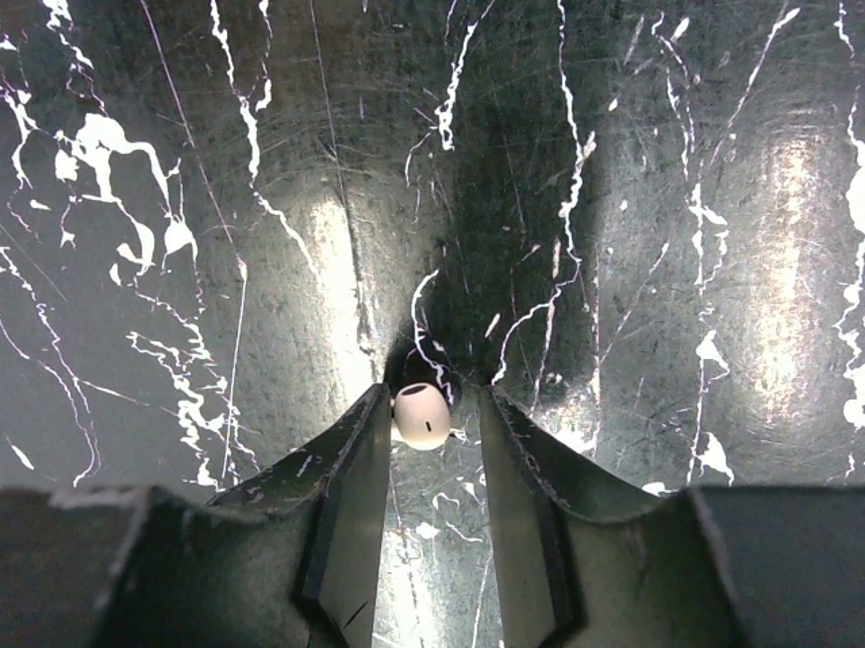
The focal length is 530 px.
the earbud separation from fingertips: 6 mm
